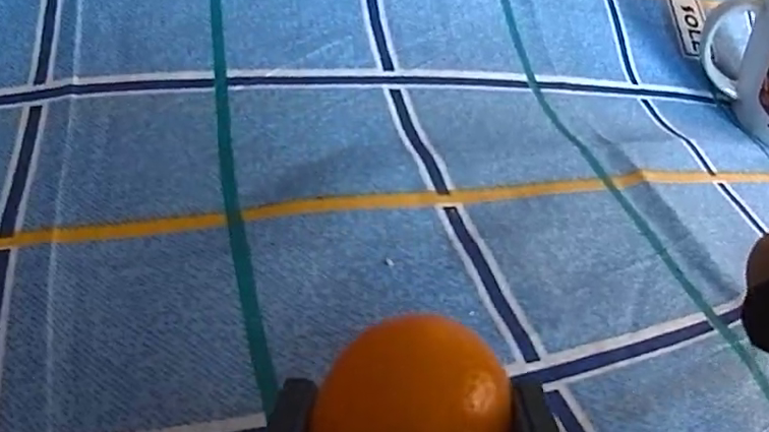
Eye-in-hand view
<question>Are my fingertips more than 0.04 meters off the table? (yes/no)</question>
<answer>No</answer>
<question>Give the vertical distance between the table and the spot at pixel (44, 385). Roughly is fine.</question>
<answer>0.00 meters</answer>
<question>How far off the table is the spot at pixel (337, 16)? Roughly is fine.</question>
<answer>0.02 meters</answer>
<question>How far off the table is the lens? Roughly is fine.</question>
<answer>0.14 meters</answer>
